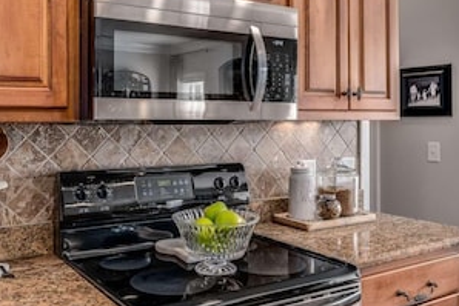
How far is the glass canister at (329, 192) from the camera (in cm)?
228.3
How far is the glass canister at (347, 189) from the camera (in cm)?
232.6
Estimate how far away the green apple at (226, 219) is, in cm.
163.7
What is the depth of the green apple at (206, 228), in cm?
161.8
